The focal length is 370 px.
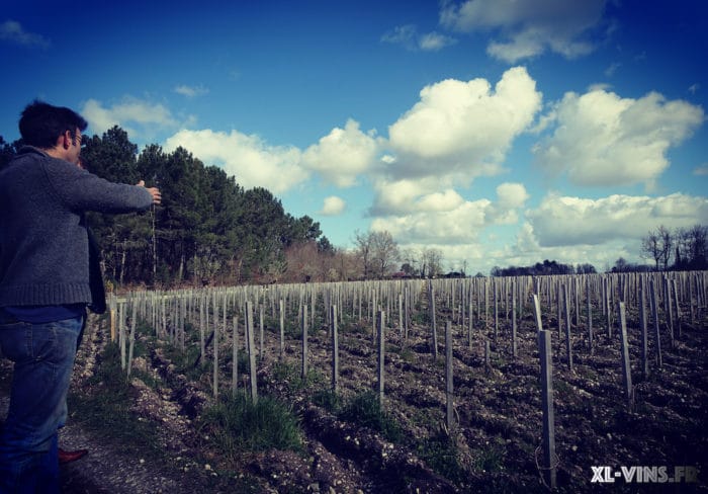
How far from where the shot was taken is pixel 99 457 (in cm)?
427

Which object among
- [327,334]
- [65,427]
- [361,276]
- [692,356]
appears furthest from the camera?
[361,276]

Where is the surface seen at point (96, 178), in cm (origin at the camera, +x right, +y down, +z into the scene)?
(-141, -37, 204)

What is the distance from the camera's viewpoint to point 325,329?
14555mm

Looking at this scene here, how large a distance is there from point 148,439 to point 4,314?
12.0ft

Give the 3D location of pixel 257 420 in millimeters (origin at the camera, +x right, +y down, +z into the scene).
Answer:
(-1236, 2219, 4758)

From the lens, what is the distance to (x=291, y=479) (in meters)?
3.94

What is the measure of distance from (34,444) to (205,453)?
285 cm

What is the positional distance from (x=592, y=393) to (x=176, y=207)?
34.2 m

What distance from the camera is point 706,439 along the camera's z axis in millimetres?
4641

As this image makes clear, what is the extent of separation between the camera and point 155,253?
1366 inches

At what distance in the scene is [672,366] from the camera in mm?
8461

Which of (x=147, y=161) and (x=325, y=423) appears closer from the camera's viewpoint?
(x=325, y=423)

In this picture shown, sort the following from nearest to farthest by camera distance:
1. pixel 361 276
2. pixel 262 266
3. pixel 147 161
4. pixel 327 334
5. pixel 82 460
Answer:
pixel 82 460 < pixel 327 334 < pixel 147 161 < pixel 262 266 < pixel 361 276

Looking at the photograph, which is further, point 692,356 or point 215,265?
point 215,265

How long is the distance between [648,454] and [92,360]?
11.8 metres

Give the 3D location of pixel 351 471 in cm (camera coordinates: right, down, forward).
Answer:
(-3, 262, 435)

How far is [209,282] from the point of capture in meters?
37.0

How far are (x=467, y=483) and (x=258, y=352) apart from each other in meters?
7.76

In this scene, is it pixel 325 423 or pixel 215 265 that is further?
pixel 215 265

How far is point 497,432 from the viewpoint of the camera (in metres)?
5.43

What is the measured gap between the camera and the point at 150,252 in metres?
36.4

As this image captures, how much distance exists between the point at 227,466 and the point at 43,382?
286 centimetres
